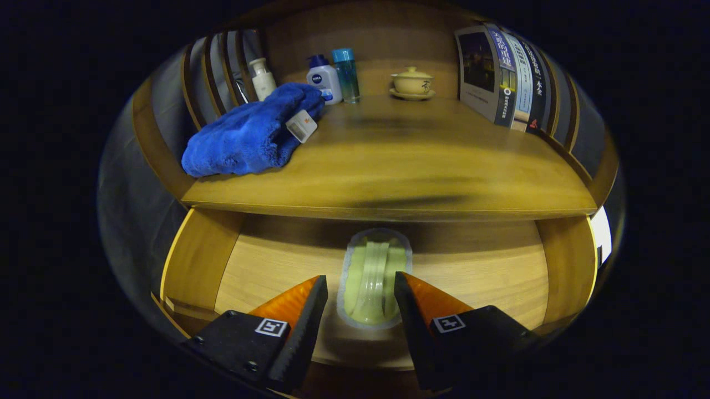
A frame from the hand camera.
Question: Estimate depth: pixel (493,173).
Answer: It's roughly 0.123 metres from the lens.

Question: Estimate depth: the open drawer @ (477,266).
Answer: It's roughly 0.195 metres from the lens.

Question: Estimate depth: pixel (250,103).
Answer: It's roughly 0.226 metres from the lens.

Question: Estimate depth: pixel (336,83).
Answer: It's roughly 0.280 metres from the lens.

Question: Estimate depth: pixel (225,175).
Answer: It's roughly 0.182 metres from the lens.

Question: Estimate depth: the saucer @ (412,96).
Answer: It's roughly 0.280 metres from the lens.

